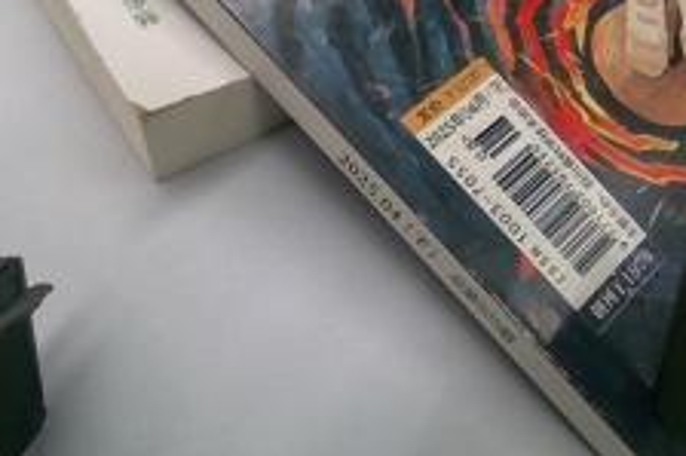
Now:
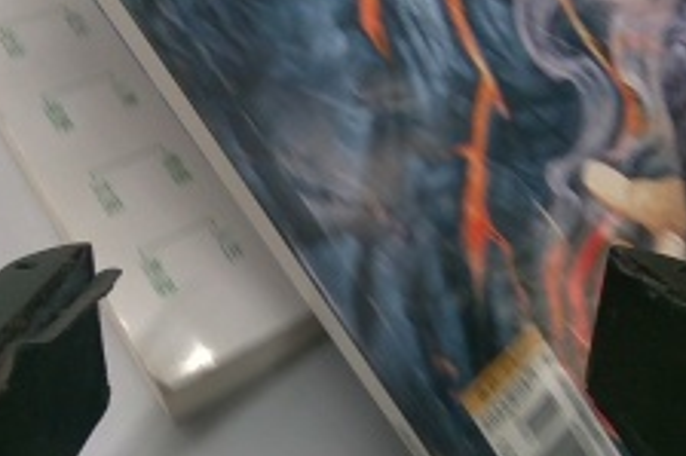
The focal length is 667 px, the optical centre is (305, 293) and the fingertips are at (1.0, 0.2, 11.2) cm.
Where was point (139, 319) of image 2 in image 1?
[116, 50]
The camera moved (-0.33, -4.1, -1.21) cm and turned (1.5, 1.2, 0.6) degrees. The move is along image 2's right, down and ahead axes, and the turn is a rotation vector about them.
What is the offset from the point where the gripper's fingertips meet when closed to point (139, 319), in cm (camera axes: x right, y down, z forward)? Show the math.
In image 1: (116, 50)
Lens distortion: small
Without the rotation = (116, 50) rotated by (-1.5, -1.2, -0.6) degrees = (100, 70)
Disparity in y = 70 - 319 = -249 px
Pixels from centre = 70 - 293 = -223 px
Depth = (focal length * move down - pixels from centre * move ahead) / disparity = (667 * (-4.1) - (-223) * (-1.21)) / (-249) = (-2734.7 - 269.83) / (-249) = -3004.53 / (-249) = 12.1 cm
Right of the camera = (x - centre x) * depth / focal length = (139 - 305) * 12.1 / 667 = -3.0 cm
Down from the camera = (y - centre y) * depth / focal length = (319 - 293) * 12.1 / 667 = 0.5 cm
From the fingertips = (right, down, depth) - fingertips = (-3.0, 0.5, 12.1) - (1.0, 0.2, 11.2) = (-4.0, 0.3, 0.9) cm
Is that point where the fingertips would close? maybe
